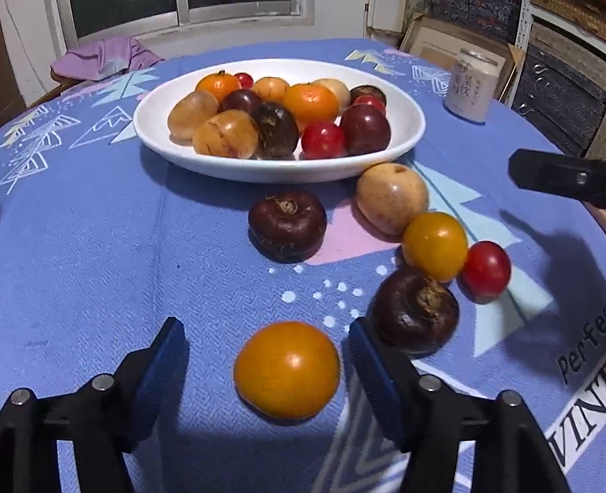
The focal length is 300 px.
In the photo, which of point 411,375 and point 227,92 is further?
point 227,92

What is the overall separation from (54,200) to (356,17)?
1565 millimetres

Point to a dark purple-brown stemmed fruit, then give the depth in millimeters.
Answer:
[415,312], 124 millimeters

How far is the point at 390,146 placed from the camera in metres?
0.23

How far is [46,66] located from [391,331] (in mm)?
1510

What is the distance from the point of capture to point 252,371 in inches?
3.83

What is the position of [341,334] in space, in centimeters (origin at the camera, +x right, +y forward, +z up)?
(1.9, 13.9, -4.1)

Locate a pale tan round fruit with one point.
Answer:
(391, 198)

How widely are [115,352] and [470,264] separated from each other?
0.19 m

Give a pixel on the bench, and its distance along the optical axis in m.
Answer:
(73, 316), 0.127 m

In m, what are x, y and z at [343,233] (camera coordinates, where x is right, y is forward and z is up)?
(0.024, 0.182, 0.008)

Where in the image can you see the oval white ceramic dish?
[410, 127]

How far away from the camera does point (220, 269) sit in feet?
0.52

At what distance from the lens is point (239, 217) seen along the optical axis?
0.606 ft

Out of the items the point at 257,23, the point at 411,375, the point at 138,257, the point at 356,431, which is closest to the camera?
the point at 411,375

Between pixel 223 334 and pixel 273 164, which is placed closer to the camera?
pixel 223 334

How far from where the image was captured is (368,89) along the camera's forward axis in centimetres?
27.1

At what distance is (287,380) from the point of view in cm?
9.3

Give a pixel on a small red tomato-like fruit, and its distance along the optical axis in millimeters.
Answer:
(486, 270), 142 millimeters

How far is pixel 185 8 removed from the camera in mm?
964

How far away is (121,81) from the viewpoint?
37.8 cm

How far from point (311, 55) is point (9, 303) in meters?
0.54
